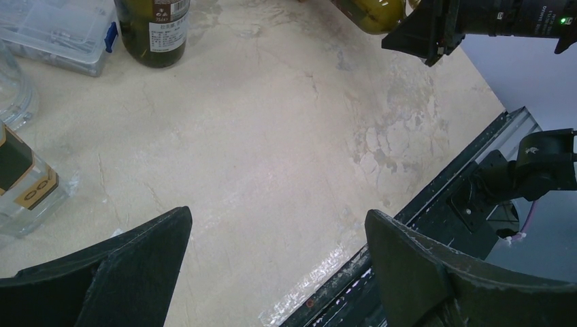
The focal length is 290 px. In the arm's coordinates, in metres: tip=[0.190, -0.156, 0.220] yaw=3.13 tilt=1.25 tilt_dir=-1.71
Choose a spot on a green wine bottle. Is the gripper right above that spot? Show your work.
Green wine bottle: pixel (151, 18)
Where the gripper would land: (216, 251)
Gap right in the image ≈ -0.100 m
Gap up in the image ≈ 0.215 m
Image right, in the arm's axes = (cos(yaw), sin(yaw)) = (cos(3.13), sin(3.13)) = (-1.000, 0.012)
Image up, in the arm's axes = (-sin(yaw), cos(yaw)) = (-0.012, -1.000)
Move = gap right × image right + gap up × image up = -0.100 × (-1.000, 0.012) + 0.215 × (-0.012, -1.000) = (0.097, -0.216) m
New position = tip + move = (0.190, -0.156) + (0.097, -0.216) = (0.287, -0.372) m
Length of the move = √(0.097² + (-0.216)²) = 0.237 m
Lined up (within 0.02 m)? 0.237 ≥ 0.02, so no
